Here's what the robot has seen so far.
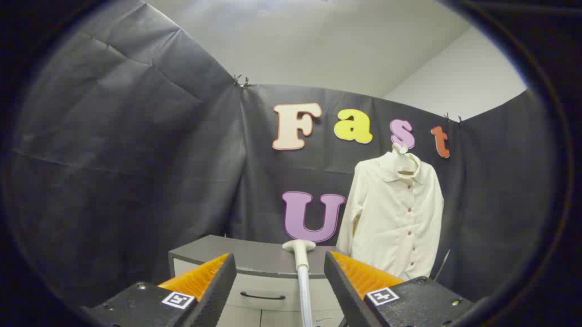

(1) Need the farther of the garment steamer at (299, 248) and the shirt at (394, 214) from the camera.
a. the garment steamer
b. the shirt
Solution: b. the shirt
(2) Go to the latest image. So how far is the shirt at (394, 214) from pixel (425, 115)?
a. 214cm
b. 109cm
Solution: b. 109cm
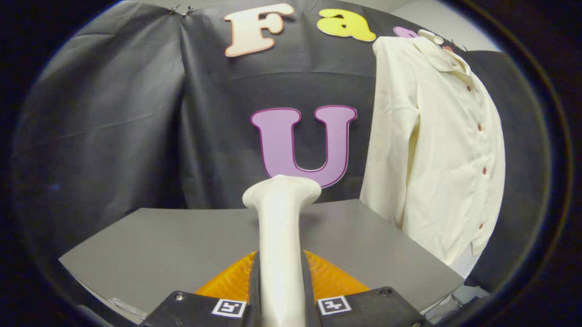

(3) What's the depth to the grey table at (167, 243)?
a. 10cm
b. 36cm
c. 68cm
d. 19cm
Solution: d. 19cm
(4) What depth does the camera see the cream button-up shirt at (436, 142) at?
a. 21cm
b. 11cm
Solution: a. 21cm
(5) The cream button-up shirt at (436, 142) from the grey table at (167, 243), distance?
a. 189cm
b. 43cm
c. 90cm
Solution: b. 43cm
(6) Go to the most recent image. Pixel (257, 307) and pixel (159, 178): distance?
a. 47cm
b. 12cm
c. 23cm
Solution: a. 47cm
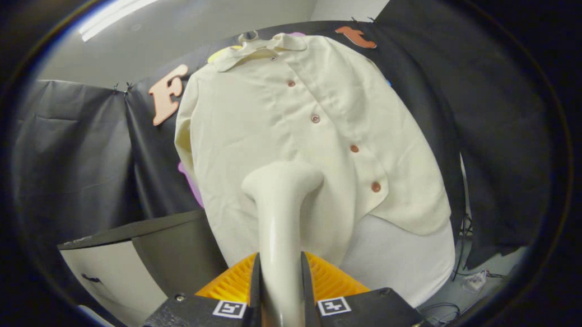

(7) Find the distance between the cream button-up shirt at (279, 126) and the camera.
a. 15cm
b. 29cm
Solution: b. 29cm
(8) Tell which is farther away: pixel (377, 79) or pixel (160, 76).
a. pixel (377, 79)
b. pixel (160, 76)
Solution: b. pixel (160, 76)
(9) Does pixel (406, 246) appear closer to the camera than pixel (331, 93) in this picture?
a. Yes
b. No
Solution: a. Yes
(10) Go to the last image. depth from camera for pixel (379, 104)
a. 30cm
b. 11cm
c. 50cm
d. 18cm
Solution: a. 30cm
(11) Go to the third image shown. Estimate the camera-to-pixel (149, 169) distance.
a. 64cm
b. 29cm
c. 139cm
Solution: a. 64cm
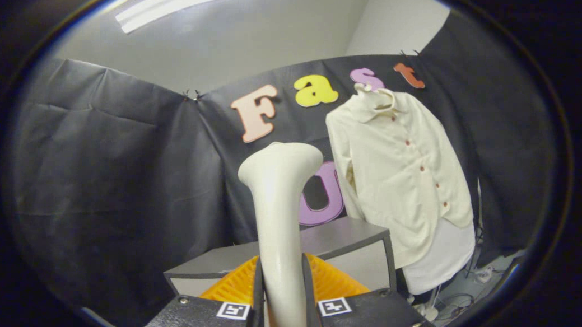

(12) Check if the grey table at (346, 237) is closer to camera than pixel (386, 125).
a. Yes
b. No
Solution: a. Yes
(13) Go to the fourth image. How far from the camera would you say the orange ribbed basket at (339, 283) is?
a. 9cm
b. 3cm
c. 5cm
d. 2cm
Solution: a. 9cm
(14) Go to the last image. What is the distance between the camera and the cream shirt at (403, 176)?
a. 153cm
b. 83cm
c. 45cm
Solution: c. 45cm
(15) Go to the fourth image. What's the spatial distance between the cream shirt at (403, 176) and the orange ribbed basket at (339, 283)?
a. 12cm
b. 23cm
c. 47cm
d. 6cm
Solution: c. 47cm
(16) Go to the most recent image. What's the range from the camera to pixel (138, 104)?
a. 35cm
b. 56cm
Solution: b. 56cm
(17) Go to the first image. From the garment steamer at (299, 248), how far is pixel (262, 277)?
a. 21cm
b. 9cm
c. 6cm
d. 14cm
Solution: d. 14cm
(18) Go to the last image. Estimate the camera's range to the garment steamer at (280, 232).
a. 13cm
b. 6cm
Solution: a. 13cm
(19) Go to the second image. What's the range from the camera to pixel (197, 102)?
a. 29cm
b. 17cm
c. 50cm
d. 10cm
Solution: c. 50cm
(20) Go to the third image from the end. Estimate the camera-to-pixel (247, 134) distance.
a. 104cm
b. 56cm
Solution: b. 56cm
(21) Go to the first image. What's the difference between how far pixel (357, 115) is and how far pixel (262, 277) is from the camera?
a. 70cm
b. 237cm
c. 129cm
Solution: a. 70cm
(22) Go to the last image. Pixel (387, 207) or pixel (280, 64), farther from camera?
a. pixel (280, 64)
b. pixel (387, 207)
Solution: a. pixel (280, 64)
